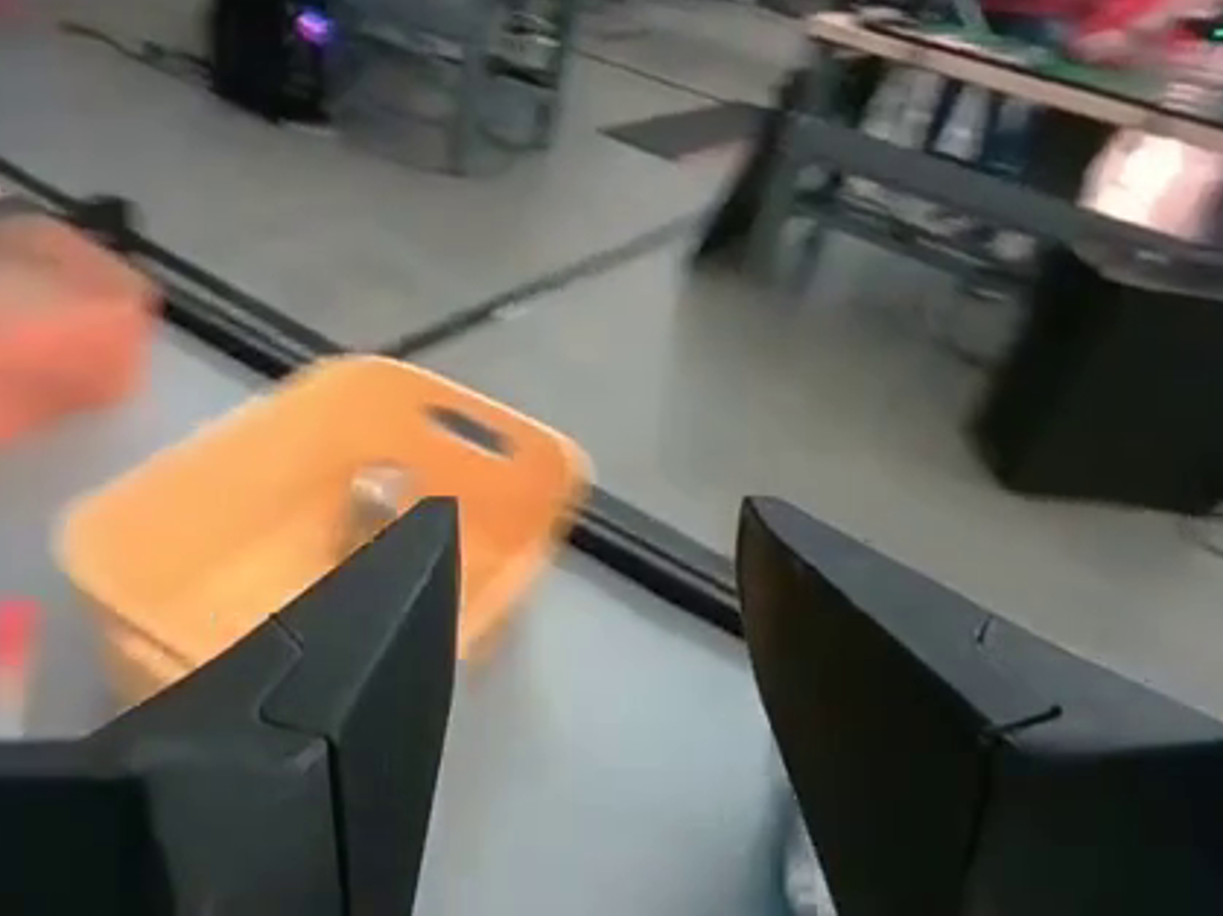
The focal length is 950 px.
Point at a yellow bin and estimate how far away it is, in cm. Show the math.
Location: (217, 532)
Edge pixels: (59, 556), (587, 481)
Span in the image = √((587 − 59)² + (556 − 481)²) = 533 px
Real span ≈ 22.1 cm
Distance from the camera = focal length × real span / span in the image = 950 × 22.1 / 533 = 39.4 cm
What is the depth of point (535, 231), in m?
3.108
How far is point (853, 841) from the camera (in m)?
0.082
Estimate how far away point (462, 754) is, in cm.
38.9
